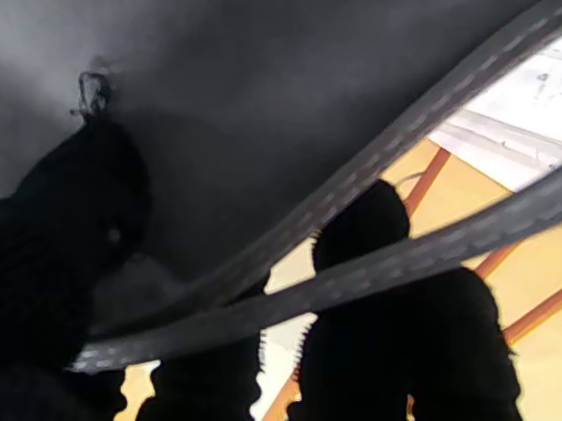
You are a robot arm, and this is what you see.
* **pixel (451, 296) observed depth:** 120 mm
* **camera range to pixel (142, 80):** 119 mm
* **pixel (432, 301) depth from viewpoint:** 120 mm
* **distance from pixel (104, 94) to pixel (235, 179):** 36 mm
* **est. distance pixel (54, 38) to pixel (554, 233):** 468 mm
* **pixel (554, 233) camera range:** 501 mm
* **distance from pixel (432, 301) to pixel (142, 80):** 77 mm
* **pixel (54, 38) distance from viewpoint:** 119 mm
